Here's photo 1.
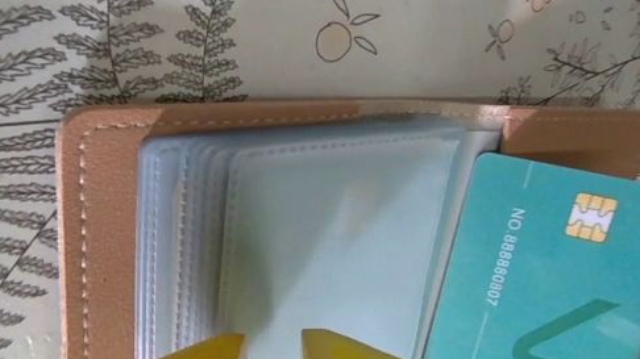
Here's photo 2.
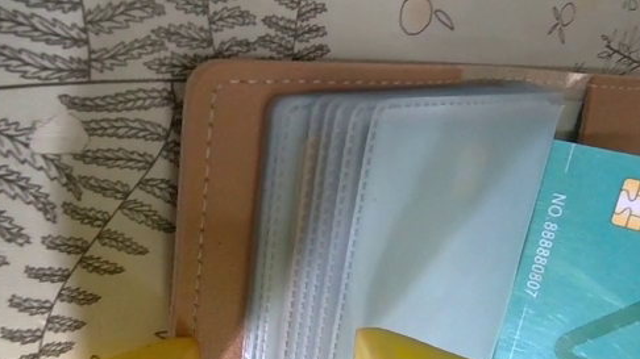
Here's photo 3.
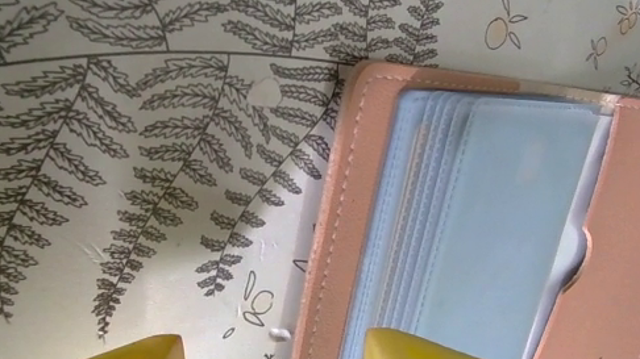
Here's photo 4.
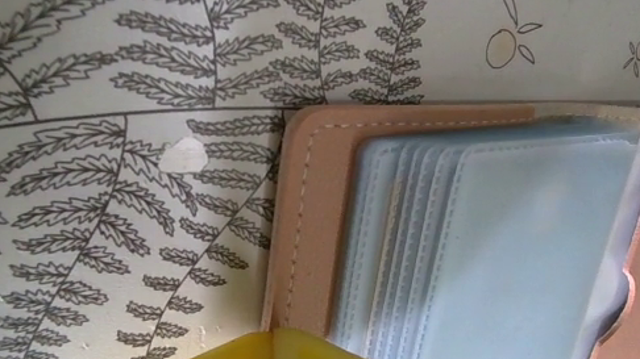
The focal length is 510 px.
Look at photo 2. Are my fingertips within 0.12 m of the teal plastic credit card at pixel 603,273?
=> Yes
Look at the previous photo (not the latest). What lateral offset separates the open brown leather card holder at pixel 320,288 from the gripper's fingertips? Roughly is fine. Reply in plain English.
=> 0.01 m right, more or less.
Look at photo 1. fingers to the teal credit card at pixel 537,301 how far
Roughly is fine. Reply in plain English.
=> About 0.07 m straight-line.
